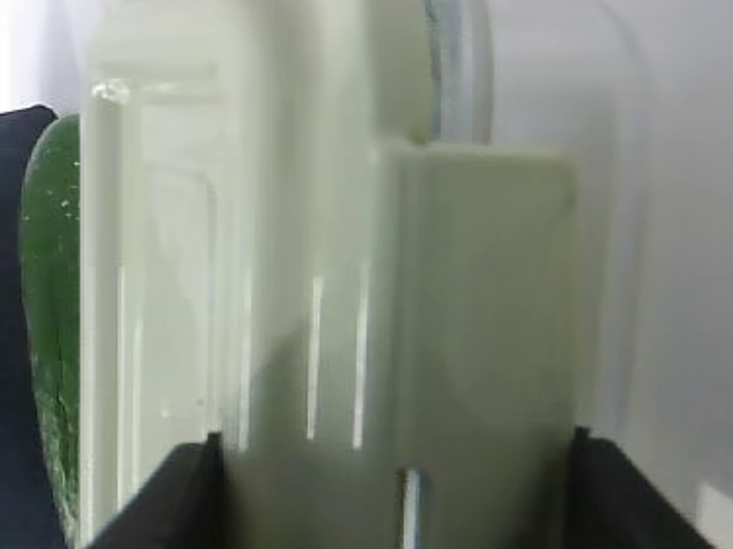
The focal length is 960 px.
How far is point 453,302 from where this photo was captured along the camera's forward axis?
0.306 ft

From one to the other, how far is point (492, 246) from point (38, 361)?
276 mm

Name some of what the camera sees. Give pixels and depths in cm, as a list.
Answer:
- lunch box (355, 349): 9.5 cm

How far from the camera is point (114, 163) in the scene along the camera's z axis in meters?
0.151

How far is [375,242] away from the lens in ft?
0.301

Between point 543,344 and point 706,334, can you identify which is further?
point 706,334

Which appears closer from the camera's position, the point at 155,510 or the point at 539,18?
the point at 155,510

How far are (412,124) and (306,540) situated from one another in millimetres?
45

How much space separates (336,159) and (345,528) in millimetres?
38

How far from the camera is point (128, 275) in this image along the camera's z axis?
5.96 inches

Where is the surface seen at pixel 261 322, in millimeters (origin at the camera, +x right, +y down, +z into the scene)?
(-11, 5, 103)

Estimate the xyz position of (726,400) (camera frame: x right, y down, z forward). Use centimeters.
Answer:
(4.7, 1.7, 12.4)

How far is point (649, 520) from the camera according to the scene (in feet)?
0.301

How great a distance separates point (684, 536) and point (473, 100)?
0.046 m

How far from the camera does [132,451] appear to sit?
0.155 meters

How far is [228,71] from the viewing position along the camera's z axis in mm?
108

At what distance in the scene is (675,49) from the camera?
0.431 ft
